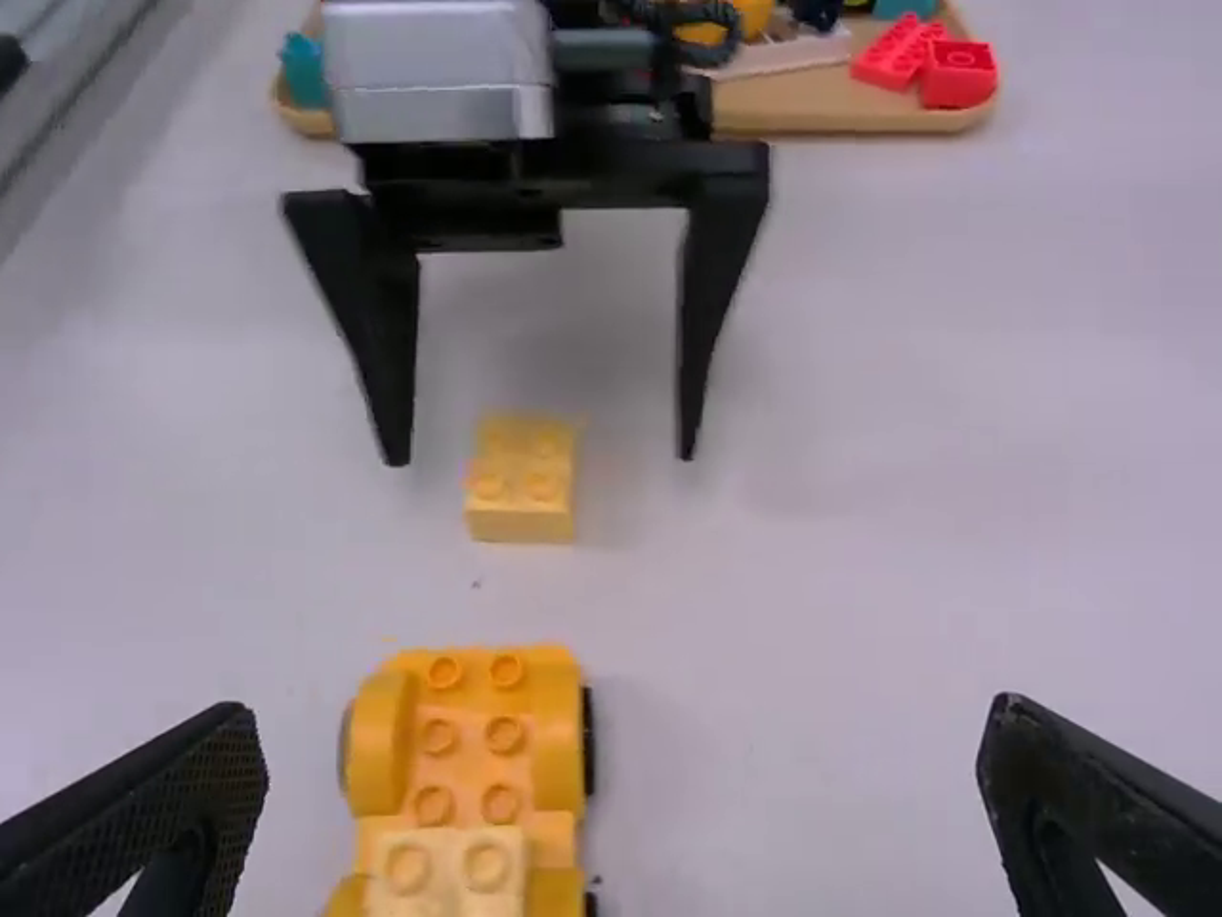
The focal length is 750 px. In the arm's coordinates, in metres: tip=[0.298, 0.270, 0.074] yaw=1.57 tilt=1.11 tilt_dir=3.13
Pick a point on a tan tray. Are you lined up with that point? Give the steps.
Tan tray: at (821, 107)
Spot straight below the gripper: (618, 888)
Gap right in the picture ≈ 0.109 m
Gap up in the picture ≈ 0.357 m
Picture right, in the arm's axes = (cos(yaw), sin(yaw)) = (cos(1.57), sin(1.57)) = (0.001, 1.000)
Picture up, in the arm's axes = (-sin(yaw), cos(yaw)) = (-1.000, 0.001)
Move = gap right * picture right + gap up * picture up = 0.109 * (0.001, 1.000) + 0.357 * (-1.000, 0.001) = (-0.357, 0.109) m
Target = tip + move = (0.298, 0.270) + (-0.357, 0.109) = (-0.059, 0.379) m
Distance to move = sqrt((-0.357)^2 + 0.109^2) = 0.373 m
Lined up (within 0.02 m)? 0.373 >= 0.02, so no
